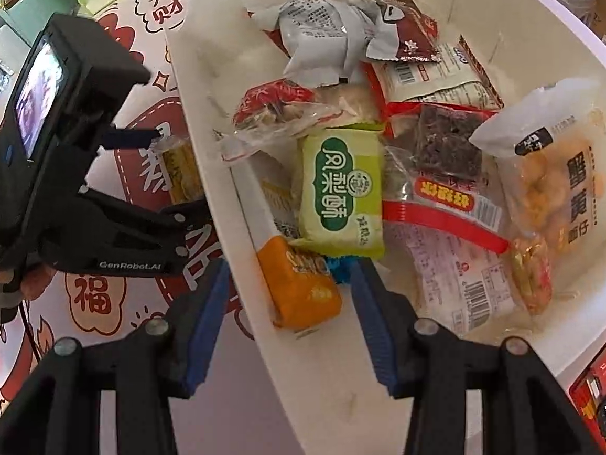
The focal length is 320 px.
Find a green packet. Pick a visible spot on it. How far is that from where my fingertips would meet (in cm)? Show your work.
Where the fingertips would meet: at (292, 270), depth: about 12.9 cm
Green packet: at (342, 160), depth: about 15.5 cm
Forward = object depth - fingertip depth = 15.5 - 12.9 = 2.6 cm
Right of the fingertips: about 2.5 cm
Down from the fingertips: about -4.7 cm
Total distance = sqrt(forward^2 + right^2 + down^2) = sqrt(2.6^2 + 2.5^2 + (-4.7)^2) = 5.9 cm
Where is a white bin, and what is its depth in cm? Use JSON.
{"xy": [528, 42], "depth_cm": 16.9}
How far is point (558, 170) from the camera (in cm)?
12.3
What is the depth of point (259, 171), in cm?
17.2
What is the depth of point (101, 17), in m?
0.423
